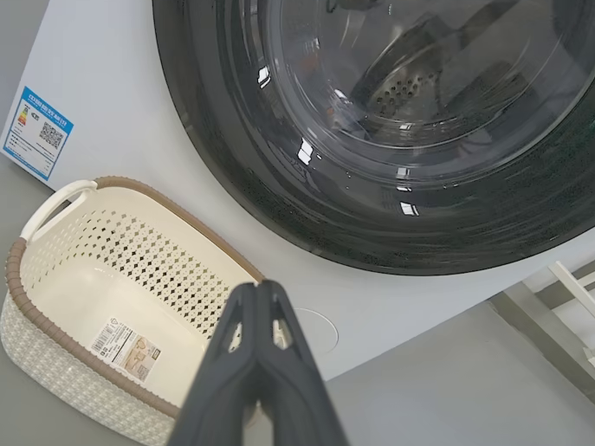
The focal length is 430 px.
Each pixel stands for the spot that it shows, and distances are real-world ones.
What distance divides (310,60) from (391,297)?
1.000 feet

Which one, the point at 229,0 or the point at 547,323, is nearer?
the point at 229,0

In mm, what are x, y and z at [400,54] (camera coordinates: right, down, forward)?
(95, -156, 392)

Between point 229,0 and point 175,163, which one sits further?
point 175,163

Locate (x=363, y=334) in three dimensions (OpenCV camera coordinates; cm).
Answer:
(9.0, 15.5, 58.6)

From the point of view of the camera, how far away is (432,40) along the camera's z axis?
37.9 cm

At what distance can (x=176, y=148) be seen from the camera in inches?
18.17

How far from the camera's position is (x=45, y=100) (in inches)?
17.81

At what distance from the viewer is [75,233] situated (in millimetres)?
474

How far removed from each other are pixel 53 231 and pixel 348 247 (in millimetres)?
308

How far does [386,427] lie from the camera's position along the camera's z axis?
0.729 metres

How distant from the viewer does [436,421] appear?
2.754 ft

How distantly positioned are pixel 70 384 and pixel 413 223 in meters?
0.362

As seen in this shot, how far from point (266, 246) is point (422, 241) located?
7.36 inches

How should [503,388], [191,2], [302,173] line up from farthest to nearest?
1. [503,388]
2. [302,173]
3. [191,2]

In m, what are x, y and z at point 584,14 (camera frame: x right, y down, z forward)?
(0.228, -0.167, 0.338)

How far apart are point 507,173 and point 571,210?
65 millimetres

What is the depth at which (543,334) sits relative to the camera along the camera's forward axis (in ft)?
4.227

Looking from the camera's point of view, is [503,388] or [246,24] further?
[503,388]

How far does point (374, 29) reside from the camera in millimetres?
382

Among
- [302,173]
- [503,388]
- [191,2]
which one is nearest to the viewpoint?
[191,2]

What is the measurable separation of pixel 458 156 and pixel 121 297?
0.436 metres

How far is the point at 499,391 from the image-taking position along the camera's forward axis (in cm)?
109.1
